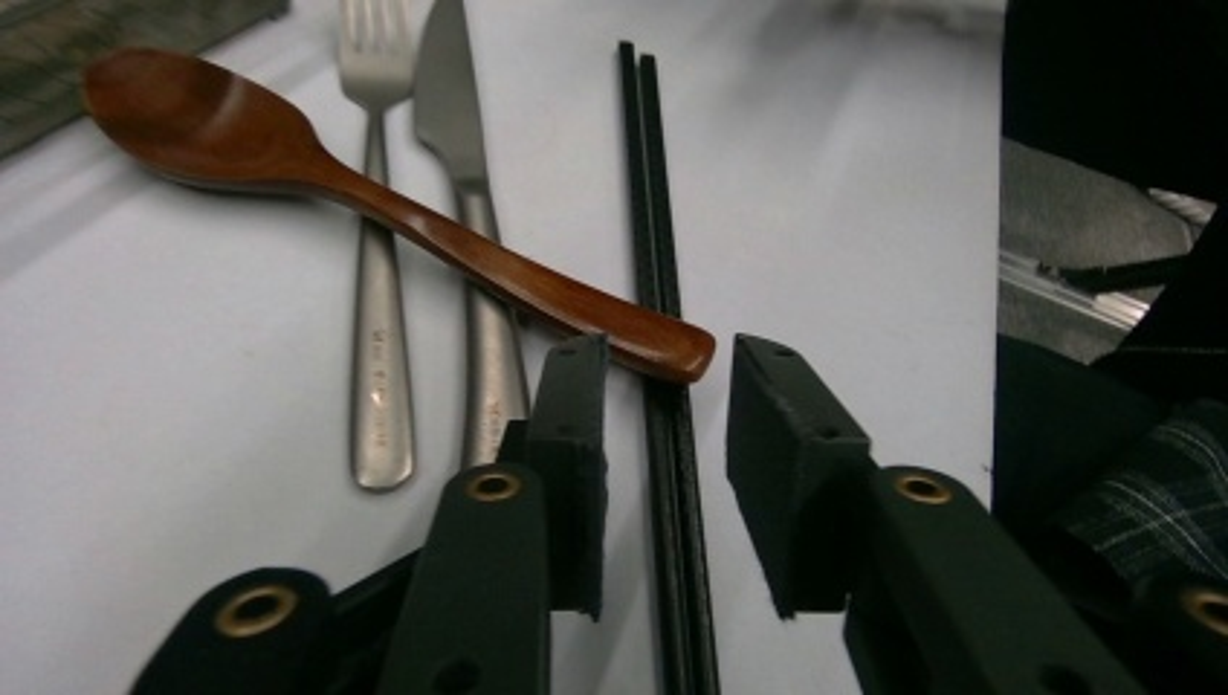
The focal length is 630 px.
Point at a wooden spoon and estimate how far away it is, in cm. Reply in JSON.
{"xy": [360, 186], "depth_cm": 16.0}
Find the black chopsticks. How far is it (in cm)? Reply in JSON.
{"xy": [653, 218], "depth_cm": 18.9}
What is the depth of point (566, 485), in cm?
7.5
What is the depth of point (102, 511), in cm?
12.0
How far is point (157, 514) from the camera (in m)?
0.121
